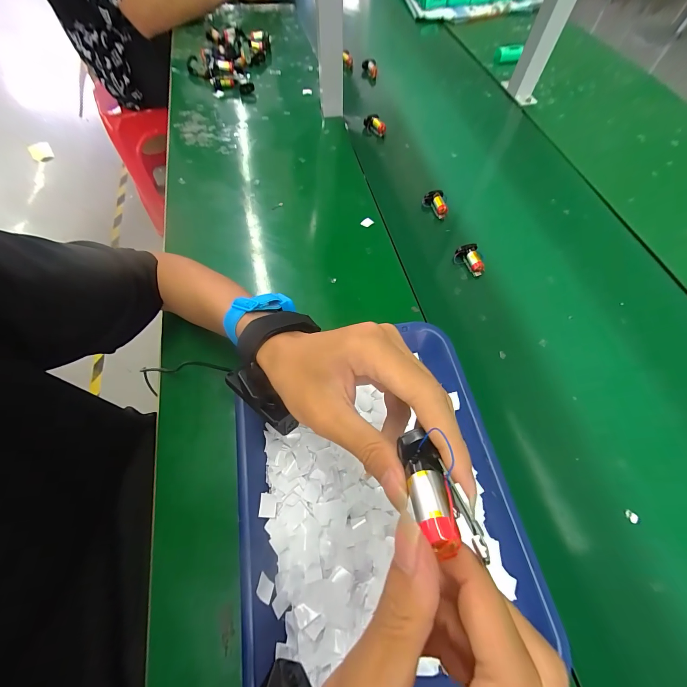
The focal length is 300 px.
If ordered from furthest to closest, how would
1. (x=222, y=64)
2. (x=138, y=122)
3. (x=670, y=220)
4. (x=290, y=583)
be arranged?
(x=138, y=122)
(x=222, y=64)
(x=670, y=220)
(x=290, y=583)

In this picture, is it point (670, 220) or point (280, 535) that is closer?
point (280, 535)

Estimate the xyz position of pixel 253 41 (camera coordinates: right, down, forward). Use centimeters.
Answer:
(-21.7, -73.2, 72.9)

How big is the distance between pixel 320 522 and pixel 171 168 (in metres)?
0.586

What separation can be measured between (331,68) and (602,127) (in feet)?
1.925

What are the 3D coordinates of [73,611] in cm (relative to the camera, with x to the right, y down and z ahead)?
(-20.3, 20.2, 22.6)

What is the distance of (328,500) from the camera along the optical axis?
11.40 inches

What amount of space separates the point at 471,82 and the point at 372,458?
36.65 inches

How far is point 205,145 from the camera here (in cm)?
56.3

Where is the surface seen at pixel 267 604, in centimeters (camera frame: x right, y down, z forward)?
(-6.2, 21.3, 24.5)

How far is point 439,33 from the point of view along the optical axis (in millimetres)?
856

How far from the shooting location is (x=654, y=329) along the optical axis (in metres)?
0.409

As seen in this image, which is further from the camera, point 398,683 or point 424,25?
point 424,25

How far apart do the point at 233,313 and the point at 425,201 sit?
0.424 m

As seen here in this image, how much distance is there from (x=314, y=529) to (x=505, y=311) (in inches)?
14.93

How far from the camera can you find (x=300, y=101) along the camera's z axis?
0.670 meters

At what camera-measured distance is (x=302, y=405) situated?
6.79 inches

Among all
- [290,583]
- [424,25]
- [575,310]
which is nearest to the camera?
[290,583]

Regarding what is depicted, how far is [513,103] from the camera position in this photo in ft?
2.241

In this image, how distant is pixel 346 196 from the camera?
0.521m

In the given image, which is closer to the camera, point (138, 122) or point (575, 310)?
point (575, 310)

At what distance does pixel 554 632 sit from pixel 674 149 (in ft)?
2.808

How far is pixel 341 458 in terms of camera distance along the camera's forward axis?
0.307m
